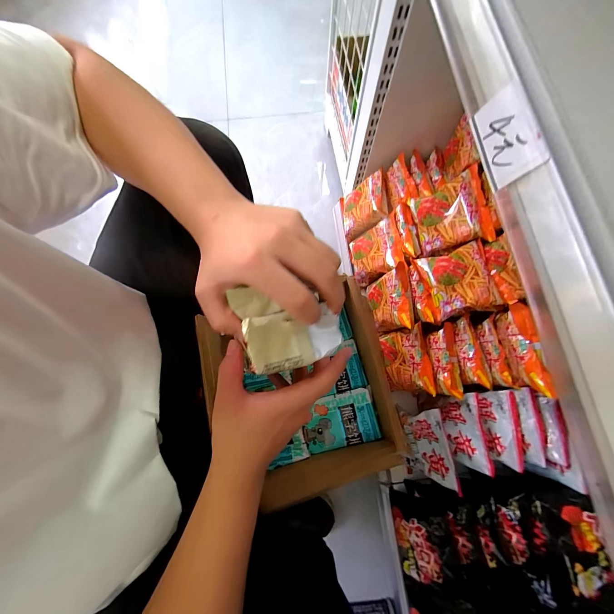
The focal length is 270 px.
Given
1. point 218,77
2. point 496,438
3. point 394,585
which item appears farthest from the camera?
point 218,77

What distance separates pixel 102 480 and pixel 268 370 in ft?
0.649

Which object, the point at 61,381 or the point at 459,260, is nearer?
the point at 61,381

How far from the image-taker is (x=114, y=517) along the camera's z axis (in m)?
0.253

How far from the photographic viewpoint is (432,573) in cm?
46.3

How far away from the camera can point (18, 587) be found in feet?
0.569

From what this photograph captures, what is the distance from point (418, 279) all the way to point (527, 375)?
0.240m

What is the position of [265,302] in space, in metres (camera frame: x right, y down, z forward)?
(-0.036, -0.004, 0.240)

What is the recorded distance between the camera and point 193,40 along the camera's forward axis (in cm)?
113.2

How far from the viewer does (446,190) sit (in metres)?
0.526

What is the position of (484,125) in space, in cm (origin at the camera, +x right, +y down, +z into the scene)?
(14.5, -14.9, 22.4)

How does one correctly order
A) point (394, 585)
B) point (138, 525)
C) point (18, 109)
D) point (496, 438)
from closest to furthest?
1. point (18, 109)
2. point (138, 525)
3. point (496, 438)
4. point (394, 585)

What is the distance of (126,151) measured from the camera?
25.5cm

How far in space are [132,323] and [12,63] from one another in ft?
0.789

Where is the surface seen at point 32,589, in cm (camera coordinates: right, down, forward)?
(-18.0, 18.6, 18.0)

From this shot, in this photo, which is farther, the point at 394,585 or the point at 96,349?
the point at 394,585

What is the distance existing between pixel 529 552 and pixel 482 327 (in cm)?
37.1

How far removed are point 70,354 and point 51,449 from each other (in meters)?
0.080

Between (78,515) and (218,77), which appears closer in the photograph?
(78,515)

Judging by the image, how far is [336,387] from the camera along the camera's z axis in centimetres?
47.7

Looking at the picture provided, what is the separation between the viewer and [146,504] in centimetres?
28.4

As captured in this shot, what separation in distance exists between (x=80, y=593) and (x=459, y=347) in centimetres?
58.1

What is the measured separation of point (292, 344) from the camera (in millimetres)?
230
